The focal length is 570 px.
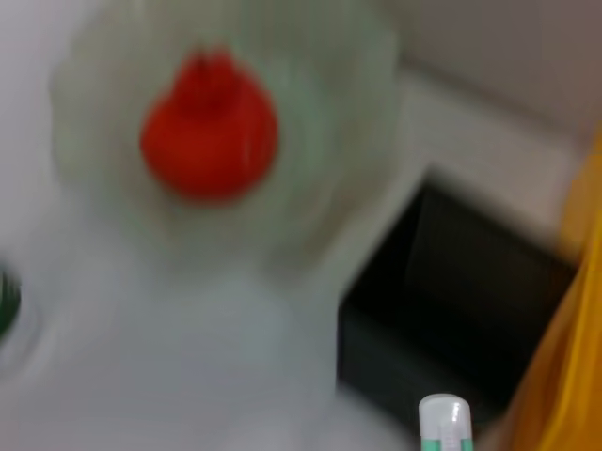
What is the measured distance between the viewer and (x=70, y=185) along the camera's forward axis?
0.397 meters

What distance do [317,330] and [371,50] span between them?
0.603 feet

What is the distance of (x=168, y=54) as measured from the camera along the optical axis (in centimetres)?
41.1

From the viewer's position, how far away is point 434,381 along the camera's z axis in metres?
0.219

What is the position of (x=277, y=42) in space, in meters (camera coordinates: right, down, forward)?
(-0.022, -0.134, 0.415)

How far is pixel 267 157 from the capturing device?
369 millimetres

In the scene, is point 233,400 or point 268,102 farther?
point 268,102

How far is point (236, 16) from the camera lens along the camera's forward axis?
41.5 cm

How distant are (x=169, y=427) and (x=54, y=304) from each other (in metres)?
0.109

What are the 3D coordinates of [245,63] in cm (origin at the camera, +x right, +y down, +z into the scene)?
(-4.6, -12.3, 42.8)

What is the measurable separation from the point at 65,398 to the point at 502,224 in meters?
0.255

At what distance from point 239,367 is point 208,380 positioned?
0.061ft

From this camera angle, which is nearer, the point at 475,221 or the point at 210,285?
the point at 475,221

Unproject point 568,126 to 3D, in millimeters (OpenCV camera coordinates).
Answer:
(167, -65, 368)

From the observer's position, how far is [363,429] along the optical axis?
31.1cm

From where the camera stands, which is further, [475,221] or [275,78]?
[275,78]

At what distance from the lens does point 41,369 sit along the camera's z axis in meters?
0.334

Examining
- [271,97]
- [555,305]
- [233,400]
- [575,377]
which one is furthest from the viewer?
[271,97]

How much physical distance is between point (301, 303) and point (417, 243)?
0.320 feet

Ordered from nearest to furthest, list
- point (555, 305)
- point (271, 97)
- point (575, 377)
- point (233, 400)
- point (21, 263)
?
point (575, 377) < point (555, 305) < point (233, 400) < point (21, 263) < point (271, 97)

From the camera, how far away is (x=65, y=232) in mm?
379

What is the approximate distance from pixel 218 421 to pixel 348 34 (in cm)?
25.8

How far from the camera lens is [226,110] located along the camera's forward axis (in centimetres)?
34.5
